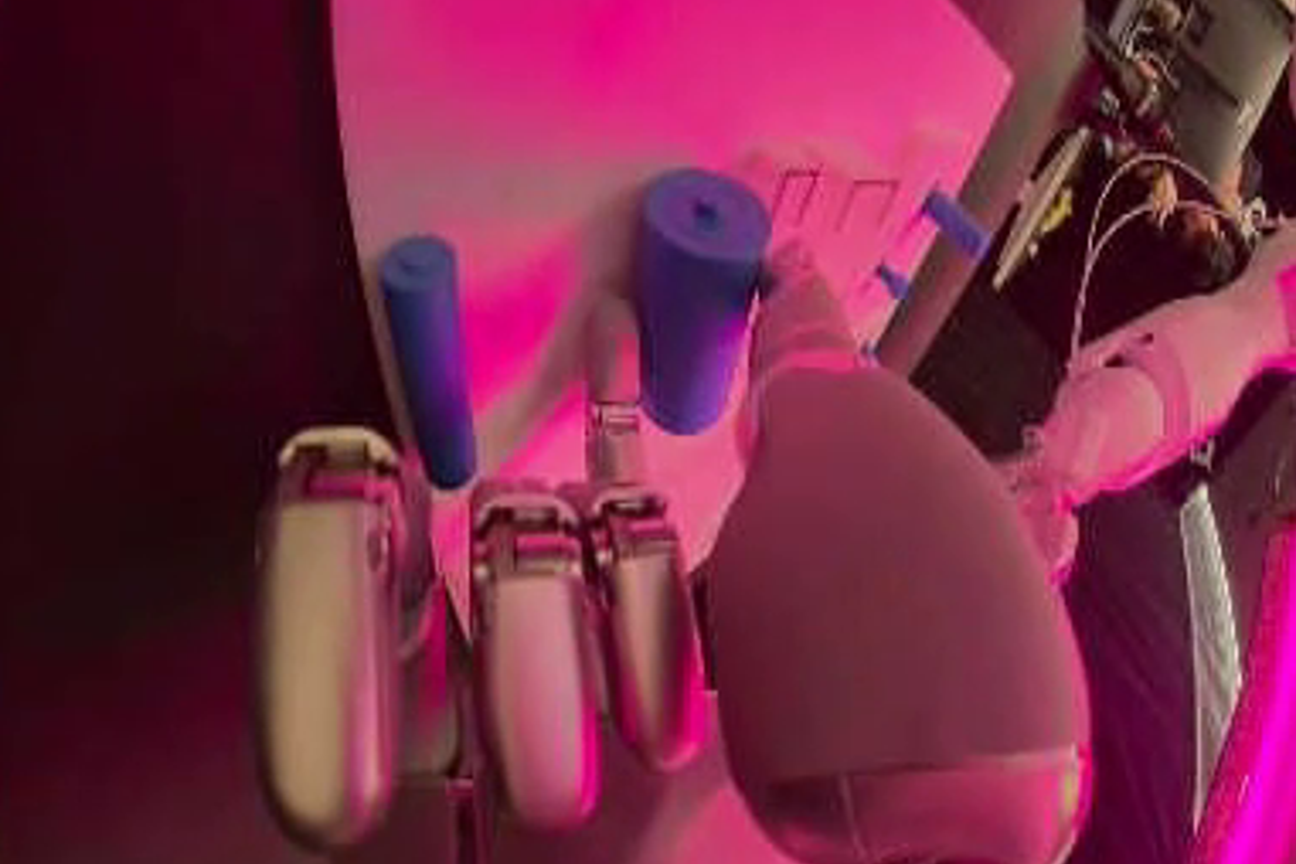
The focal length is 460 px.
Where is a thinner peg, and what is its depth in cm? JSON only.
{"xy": [426, 352], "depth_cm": 7.6}
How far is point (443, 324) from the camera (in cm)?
7.5
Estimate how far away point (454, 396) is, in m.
0.086
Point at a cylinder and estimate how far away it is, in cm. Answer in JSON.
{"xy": [699, 290], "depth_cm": 10.7}
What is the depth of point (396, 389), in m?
0.090
